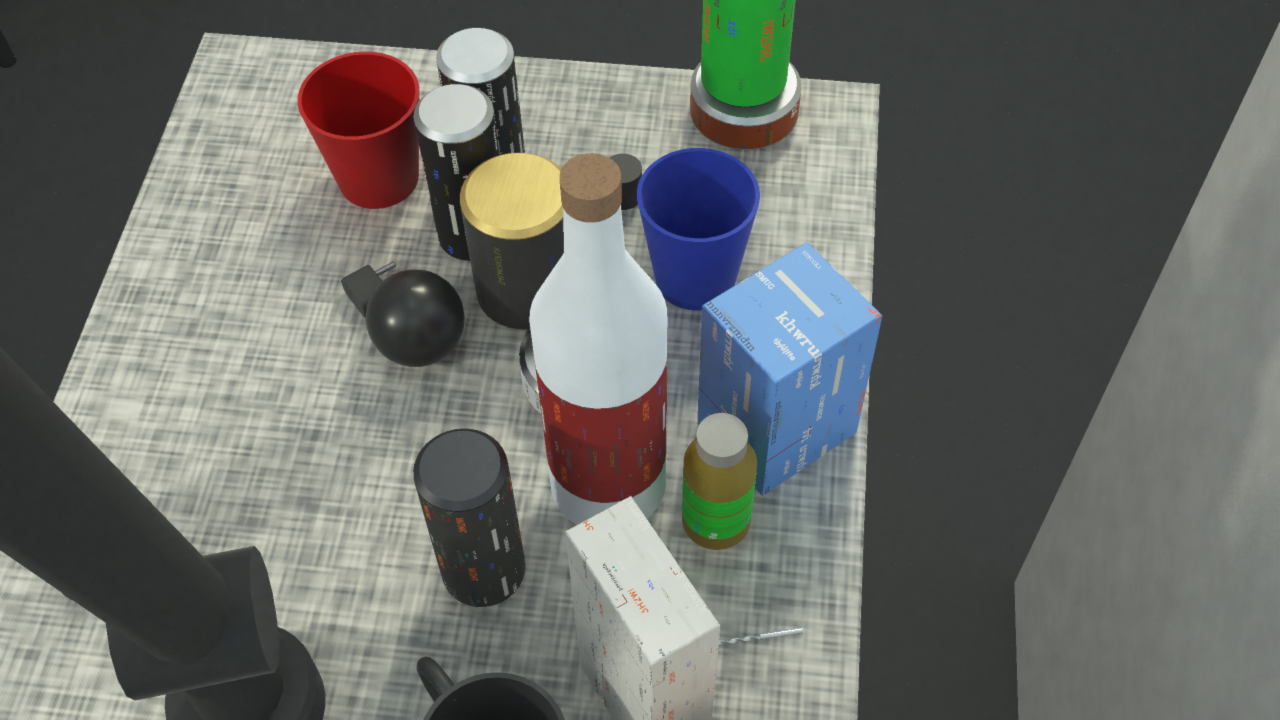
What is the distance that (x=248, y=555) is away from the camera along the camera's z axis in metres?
0.74

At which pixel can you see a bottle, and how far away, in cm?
[718,483], 85.4 cm

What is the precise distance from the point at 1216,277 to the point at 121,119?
1.79 m

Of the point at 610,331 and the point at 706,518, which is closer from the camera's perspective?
the point at 610,331

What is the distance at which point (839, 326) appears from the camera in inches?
33.43

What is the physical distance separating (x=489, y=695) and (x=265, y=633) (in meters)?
0.14

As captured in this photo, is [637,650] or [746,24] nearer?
[637,650]

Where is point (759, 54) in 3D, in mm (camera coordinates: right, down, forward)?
(86, -220, 1037)

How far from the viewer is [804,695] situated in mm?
864

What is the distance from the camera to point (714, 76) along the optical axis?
1069 millimetres

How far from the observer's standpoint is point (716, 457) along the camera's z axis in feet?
2.75

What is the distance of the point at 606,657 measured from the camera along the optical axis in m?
0.78

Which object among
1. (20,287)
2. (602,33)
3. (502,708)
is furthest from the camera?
(602,33)

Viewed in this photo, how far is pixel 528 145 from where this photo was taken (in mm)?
1114

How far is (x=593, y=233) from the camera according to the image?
0.71m

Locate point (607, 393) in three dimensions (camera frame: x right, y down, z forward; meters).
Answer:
(-0.018, 0.018, 0.790)

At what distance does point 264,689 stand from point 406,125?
16.20 inches

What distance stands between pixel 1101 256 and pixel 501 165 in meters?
1.43
